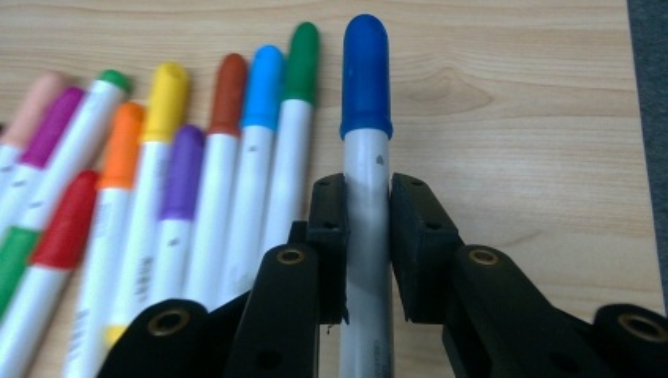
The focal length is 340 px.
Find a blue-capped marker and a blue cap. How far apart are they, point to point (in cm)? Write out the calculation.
Blue-capped marker: at (263, 88), depth ≈ 15.9 cm
Blue cap: at (364, 107), depth ≈ 11.3 cm
Difference across the image ≈ 4.7 cm
Depth difference = 15.9 − 11.3 = 4.6 cm
Distance = √(difference across the image² + depth difference²) = √(4.7² + 4.6²) = 6.6 cm
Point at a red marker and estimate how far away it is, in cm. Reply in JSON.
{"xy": [54, 259], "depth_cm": 15.0}
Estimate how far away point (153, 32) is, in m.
0.20
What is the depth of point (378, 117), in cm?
11.2
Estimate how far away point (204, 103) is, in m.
0.18
